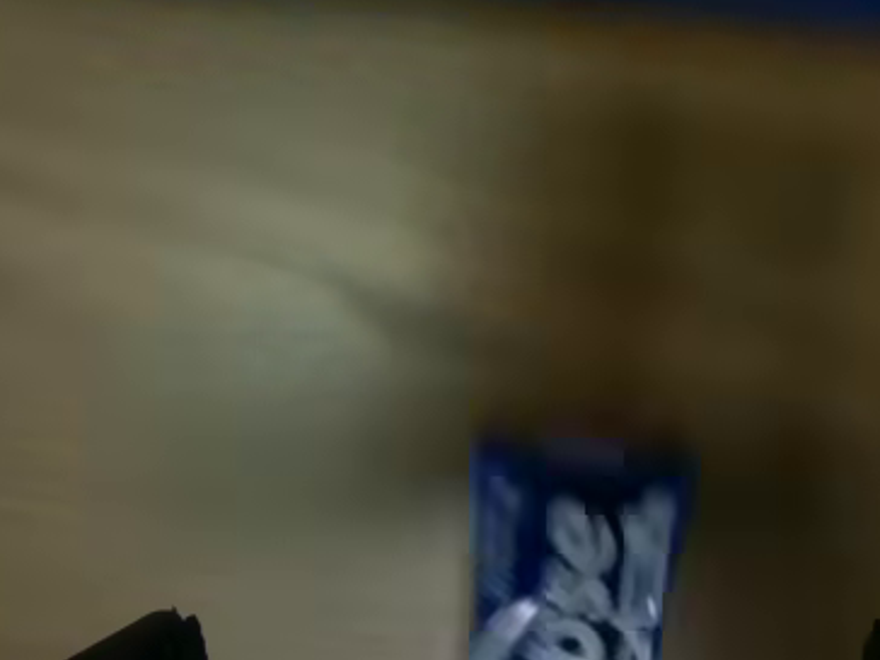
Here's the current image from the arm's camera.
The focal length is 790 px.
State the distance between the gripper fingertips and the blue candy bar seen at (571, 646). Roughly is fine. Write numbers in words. Six centimetres.
